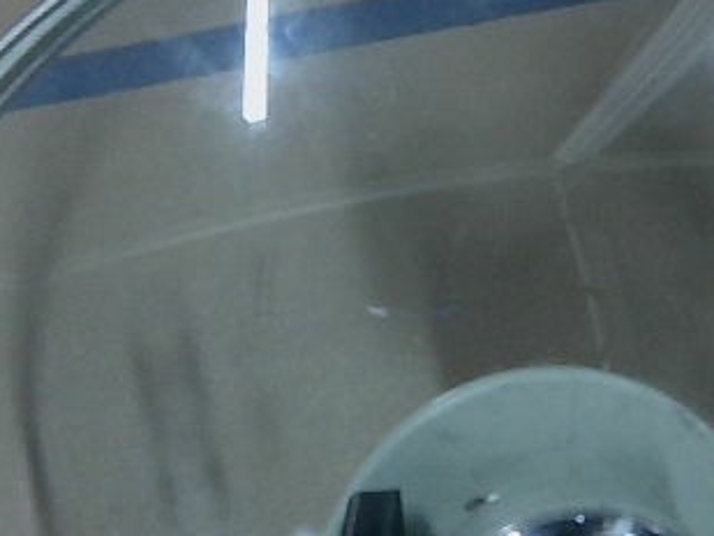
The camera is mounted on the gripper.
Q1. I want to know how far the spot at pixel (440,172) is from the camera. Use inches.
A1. 9.1 in

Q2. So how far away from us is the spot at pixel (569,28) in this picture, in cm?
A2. 22.6 cm

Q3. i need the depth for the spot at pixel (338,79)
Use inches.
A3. 9.2 in

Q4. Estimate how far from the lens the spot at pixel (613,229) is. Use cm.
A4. 22.9 cm

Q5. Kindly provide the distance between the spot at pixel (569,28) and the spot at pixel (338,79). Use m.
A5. 0.052 m

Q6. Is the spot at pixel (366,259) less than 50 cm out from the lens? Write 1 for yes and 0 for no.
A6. 1

